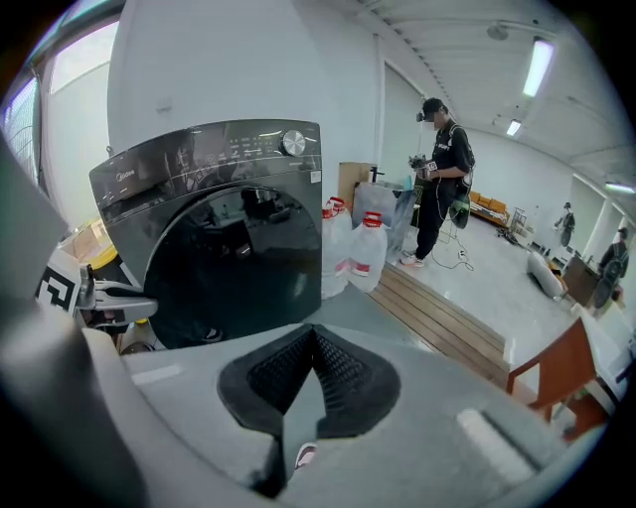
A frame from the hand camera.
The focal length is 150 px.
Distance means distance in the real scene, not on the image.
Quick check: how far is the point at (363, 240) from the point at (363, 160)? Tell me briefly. About 1166mm.
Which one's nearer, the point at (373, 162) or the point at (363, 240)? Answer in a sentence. The point at (363, 240) is closer to the camera.
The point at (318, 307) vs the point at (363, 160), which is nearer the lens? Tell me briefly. The point at (318, 307).
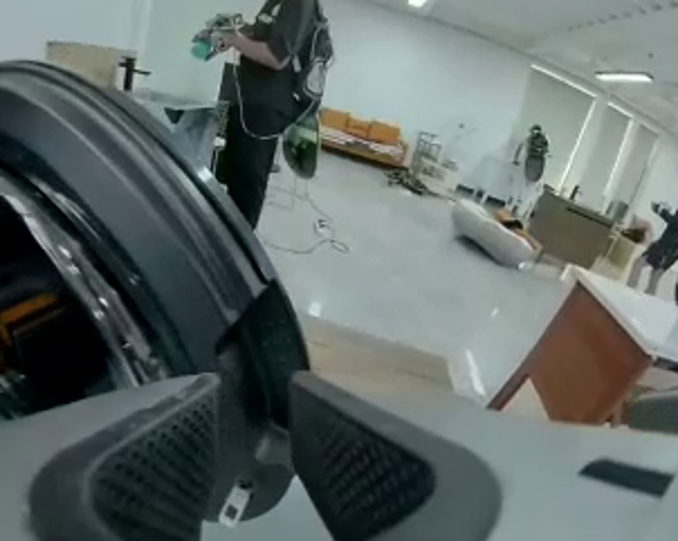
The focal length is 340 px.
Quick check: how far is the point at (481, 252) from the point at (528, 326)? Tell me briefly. About 1216mm.
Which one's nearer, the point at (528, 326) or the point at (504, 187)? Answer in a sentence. The point at (528, 326) is closer to the camera.
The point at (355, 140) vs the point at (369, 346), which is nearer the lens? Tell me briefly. The point at (369, 346).
